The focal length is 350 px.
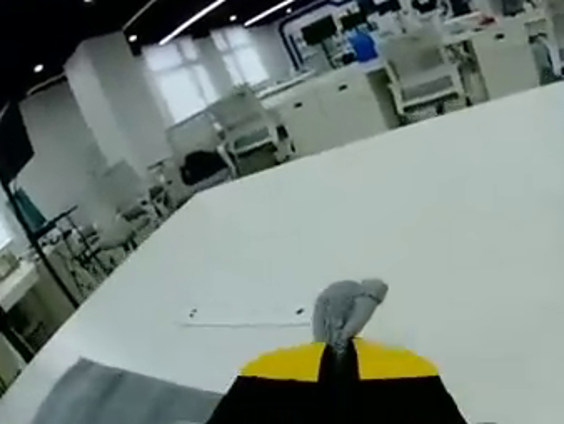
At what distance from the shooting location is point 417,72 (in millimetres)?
2203

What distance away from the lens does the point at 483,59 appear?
6.343 ft

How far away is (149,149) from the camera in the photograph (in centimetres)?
441.1

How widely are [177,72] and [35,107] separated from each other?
254.4 cm

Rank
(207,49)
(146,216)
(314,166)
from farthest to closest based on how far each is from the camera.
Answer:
(207,49)
(146,216)
(314,166)

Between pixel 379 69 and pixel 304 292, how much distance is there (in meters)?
2.446

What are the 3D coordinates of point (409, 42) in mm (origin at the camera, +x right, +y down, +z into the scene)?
(888, -1207, 2191)

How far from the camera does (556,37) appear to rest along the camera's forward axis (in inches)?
62.60

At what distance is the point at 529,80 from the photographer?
183.6 centimetres

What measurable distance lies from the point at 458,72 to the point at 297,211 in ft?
6.644

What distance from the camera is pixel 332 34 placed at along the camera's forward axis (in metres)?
5.219

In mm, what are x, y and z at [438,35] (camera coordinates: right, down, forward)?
(1067, -1230, 2073)

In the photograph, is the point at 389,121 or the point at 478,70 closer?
the point at 478,70

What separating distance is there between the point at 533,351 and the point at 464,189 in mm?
302

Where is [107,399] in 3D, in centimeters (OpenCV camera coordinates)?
(-25.9, 27.3, 41.4)

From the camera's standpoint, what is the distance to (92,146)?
4659 millimetres

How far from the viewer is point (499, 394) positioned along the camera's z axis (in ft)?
0.664

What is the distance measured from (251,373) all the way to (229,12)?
6700 millimetres

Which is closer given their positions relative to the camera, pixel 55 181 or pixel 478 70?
pixel 478 70

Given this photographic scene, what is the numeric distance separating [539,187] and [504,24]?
2153 mm

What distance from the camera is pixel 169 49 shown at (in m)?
5.514

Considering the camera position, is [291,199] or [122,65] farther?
[122,65]

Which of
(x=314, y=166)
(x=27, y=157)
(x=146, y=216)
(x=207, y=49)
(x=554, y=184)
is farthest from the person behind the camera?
(x=207, y=49)
